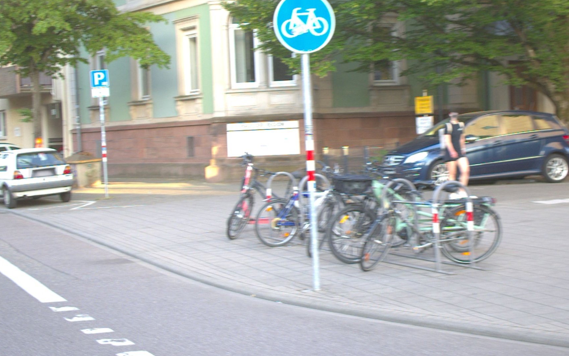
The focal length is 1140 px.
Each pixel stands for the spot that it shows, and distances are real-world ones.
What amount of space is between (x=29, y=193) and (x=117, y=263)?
524 inches

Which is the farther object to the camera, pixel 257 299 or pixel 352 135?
pixel 352 135

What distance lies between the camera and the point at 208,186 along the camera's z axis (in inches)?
1243

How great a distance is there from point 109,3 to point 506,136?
1295cm

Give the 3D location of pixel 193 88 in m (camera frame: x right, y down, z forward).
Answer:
(-2.87, -2.81, 35.82)

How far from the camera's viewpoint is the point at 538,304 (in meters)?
10.1

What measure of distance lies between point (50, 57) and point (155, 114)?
17.2ft

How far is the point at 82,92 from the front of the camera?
43.0 meters

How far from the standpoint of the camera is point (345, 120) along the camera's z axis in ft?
108

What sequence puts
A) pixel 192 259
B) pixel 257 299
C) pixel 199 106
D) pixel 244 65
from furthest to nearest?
pixel 199 106
pixel 244 65
pixel 192 259
pixel 257 299

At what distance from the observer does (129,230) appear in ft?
65.2

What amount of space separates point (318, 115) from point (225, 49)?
3.25m

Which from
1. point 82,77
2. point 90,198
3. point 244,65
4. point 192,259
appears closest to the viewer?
point 192,259

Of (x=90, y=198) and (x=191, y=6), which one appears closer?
(x=90, y=198)

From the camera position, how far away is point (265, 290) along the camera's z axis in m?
12.0

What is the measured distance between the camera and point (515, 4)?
24561 millimetres

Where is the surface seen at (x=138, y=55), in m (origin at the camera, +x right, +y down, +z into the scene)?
(-4.32, -3.59, 33.55)

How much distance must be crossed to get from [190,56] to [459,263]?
81.1 feet

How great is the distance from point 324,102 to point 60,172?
781 centimetres

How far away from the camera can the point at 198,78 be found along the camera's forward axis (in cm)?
3586

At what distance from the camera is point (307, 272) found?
1307 cm

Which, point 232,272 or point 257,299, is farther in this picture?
point 232,272

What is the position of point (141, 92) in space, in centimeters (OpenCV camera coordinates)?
(-491, -292, 3890)
